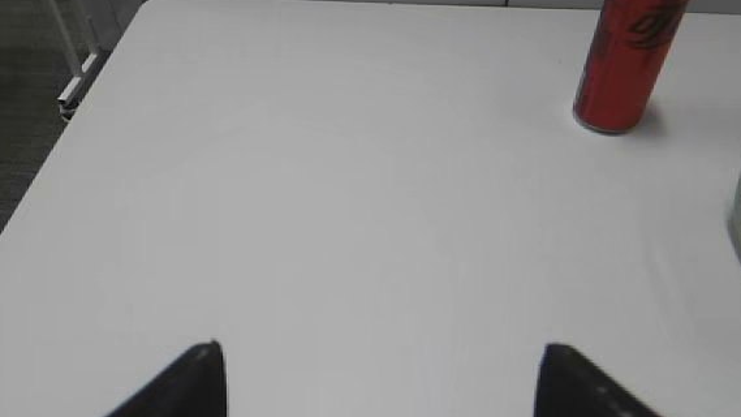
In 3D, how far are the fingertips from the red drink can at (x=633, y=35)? I estimate 43.4cm.
